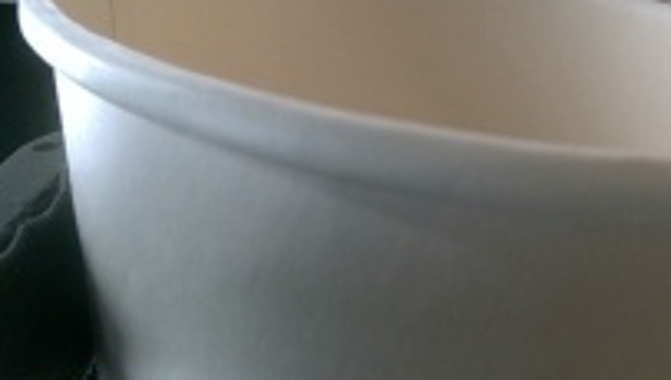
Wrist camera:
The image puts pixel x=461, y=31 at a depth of 0.128m.
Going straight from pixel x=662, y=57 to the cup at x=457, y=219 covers 0.073m.
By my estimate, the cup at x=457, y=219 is 0.045m from the camera.
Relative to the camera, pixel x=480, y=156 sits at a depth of 0.043m.
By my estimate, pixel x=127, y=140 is 0.054m from the camera.
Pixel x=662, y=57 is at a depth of 0.102m.
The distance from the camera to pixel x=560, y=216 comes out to 0.045m.
